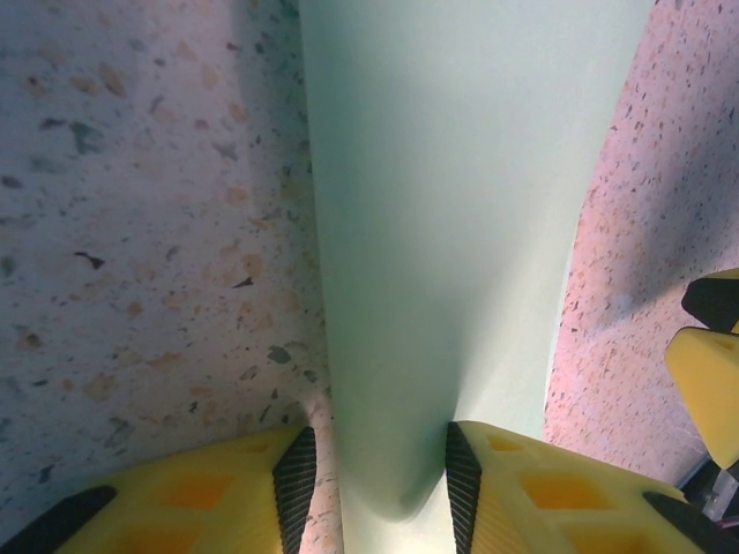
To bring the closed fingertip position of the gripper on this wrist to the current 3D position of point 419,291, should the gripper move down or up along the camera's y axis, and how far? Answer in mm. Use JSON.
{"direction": "up", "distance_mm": 31}

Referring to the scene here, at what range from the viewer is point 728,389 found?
135 mm

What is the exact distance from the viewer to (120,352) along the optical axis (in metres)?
0.06

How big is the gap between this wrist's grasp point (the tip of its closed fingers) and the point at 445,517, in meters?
0.05

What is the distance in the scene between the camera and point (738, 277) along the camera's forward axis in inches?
6.71

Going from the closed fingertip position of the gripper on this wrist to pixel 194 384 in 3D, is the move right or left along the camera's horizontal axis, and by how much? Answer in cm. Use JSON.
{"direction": "left", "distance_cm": 3.0}

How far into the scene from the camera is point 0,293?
0.05m

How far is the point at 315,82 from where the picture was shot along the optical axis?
0.07 m

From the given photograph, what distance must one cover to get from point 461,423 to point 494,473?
0.02 m

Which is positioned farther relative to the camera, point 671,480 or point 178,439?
point 671,480

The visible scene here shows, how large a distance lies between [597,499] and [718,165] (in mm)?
175

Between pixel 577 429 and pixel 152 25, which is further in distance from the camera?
pixel 577 429

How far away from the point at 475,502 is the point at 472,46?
0.08 m

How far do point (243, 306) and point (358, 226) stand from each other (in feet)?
0.08

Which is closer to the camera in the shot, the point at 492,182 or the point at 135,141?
the point at 135,141

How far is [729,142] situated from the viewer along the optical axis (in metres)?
0.17

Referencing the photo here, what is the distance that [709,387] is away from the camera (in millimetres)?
140

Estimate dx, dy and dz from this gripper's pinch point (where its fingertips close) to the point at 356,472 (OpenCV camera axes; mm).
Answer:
(-4, 9, 6)

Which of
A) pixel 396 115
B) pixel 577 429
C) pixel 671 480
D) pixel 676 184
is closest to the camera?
pixel 396 115

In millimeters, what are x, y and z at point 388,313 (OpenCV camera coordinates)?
(4, 7, 86)

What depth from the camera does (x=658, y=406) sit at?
249 mm

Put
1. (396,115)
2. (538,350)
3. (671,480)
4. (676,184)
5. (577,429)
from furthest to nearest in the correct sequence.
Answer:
(671,480) → (577,429) → (676,184) → (538,350) → (396,115)

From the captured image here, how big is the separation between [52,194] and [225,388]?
0.130 ft

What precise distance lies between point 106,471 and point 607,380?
0.18 meters

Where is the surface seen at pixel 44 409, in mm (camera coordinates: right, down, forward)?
(-44, 18, 60)

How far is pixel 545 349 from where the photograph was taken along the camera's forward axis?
0.453 feet

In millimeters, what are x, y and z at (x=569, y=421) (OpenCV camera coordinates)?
(79, 57, 176)
